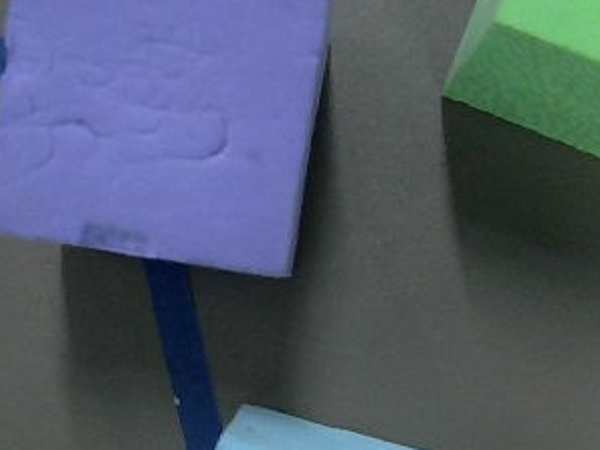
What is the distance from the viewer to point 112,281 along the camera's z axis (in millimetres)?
230

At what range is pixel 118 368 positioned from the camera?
229 mm

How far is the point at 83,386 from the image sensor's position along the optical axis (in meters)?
0.228

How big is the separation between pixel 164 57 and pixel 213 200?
0.028 meters

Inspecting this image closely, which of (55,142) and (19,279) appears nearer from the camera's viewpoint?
(55,142)

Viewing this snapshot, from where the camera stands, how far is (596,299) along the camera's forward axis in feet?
0.748

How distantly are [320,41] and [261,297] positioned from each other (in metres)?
0.076

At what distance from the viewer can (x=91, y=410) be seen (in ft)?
0.748

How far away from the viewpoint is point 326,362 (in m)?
0.228

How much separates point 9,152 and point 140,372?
0.076 metres

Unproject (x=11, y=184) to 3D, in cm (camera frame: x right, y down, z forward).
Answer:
(-5.4, -0.7, 17.3)

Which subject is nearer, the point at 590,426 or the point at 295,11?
the point at 295,11

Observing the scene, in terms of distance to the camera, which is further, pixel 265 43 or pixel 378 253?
pixel 378 253

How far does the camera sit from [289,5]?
17.5 centimetres

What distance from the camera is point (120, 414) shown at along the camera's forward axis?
0.228 m

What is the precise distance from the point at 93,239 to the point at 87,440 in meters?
0.076

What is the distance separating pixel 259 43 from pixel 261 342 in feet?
0.269

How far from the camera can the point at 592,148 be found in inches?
8.89

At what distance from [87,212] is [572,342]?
0.123 m

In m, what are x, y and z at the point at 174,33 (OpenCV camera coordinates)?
(-0.023, -0.035, 0.175)

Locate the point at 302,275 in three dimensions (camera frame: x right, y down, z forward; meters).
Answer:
(0.000, 0.013, 0.230)
